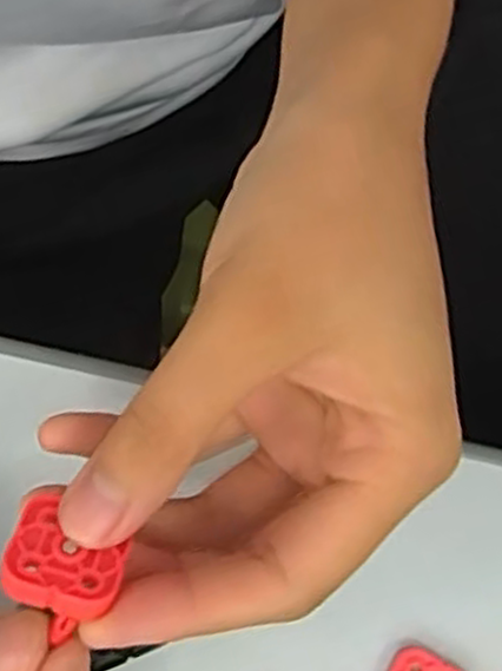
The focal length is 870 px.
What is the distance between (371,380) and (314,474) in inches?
1.44

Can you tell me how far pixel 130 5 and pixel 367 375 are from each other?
0.195 m

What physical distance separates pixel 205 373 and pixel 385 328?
0.041 metres

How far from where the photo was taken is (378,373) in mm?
190

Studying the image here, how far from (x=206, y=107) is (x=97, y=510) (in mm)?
332

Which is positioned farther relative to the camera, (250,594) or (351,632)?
(351,632)

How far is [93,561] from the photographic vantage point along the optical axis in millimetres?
188

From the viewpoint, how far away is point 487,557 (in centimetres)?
27.0

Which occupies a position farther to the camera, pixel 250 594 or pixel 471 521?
pixel 471 521

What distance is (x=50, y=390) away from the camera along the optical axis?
27.5cm

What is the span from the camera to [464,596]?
0.267 meters

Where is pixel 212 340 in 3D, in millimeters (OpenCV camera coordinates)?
(-8, 1, 182)

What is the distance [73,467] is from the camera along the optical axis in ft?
0.886

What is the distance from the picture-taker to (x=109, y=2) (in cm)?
31.3

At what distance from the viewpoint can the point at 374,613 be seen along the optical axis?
0.878 feet

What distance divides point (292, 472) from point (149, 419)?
0.163ft

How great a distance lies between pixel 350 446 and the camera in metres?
0.195

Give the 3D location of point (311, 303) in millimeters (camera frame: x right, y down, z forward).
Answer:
(13, -7, 184)

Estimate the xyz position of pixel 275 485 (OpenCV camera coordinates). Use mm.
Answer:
(6, 38, 223)
